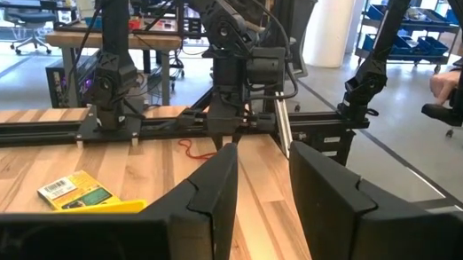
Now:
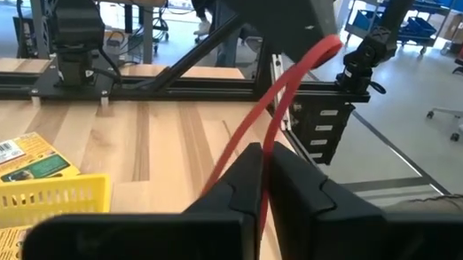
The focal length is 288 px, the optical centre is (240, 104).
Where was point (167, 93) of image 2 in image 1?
[186, 131]
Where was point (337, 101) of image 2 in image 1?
[339, 129]
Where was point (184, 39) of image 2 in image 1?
[199, 75]
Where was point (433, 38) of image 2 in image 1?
[446, 56]
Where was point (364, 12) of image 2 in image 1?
[372, 36]
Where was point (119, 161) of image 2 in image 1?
[150, 191]
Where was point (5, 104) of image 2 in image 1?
[56, 148]
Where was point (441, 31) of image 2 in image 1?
[453, 48]
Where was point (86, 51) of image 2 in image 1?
[119, 100]
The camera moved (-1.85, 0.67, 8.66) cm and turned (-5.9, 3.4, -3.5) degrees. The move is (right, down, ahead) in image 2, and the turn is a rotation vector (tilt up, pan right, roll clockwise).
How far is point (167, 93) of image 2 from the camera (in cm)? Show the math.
In image 1: (186, 131)
Lens distortion: small
Without the rotation = (186, 131) rotated by (5.9, -3.4, 3.5) degrees = (168, 98)
Disparity in y = 98 - 93 = 5 px, too small to triangulate
Depth by eye ≈ 55.8 cm
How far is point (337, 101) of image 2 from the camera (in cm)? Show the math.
In image 1: (339, 129)
Lens distortion: small
Without the rotation = (339, 129) rotated by (5.9, -3.4, 3.5) degrees = (319, 104)
Disparity in x = 319 - 337 = -18 px
Pixels from centre = 319 - 240 = 79 px
Depth = (focal length · move right - pixels from centre · move ahead) / disparity = (288 · (-1.85) - 79 · 8.66) / (-18) = (-532.8 - 684.14) / (-18) = -1216.94 / (-18) = 67.6 cm
